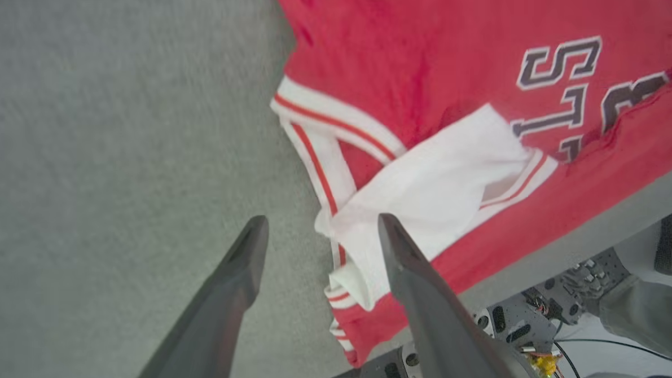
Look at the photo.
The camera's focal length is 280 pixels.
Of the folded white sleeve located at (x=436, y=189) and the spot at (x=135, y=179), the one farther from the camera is the folded white sleeve located at (x=436, y=189).
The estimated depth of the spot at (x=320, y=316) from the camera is 19.5 cm.
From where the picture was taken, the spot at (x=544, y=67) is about 18.0 cm away.
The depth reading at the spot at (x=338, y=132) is 15.6 cm.
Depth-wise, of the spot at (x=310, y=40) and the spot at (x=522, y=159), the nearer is the spot at (x=310, y=40).
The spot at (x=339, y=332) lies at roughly 20.8 cm from the camera.
